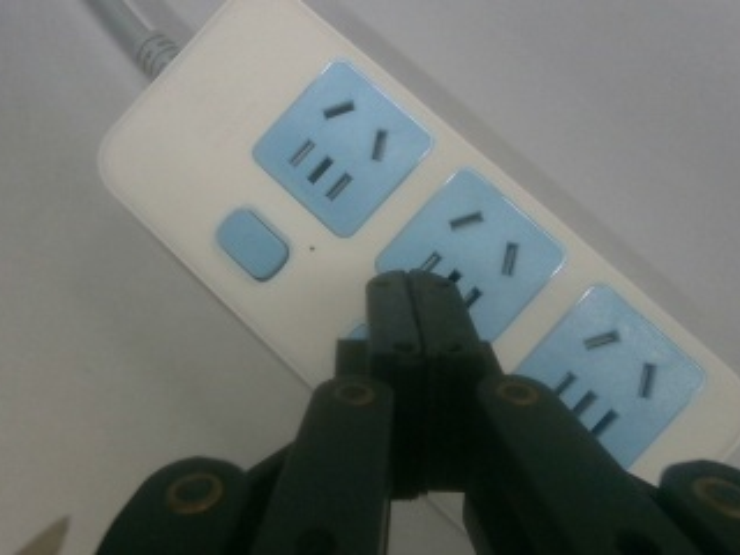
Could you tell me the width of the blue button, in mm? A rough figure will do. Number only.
12
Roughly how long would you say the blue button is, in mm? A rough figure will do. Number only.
18
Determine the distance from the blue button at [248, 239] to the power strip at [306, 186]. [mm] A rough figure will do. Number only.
20
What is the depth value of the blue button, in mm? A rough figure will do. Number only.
125
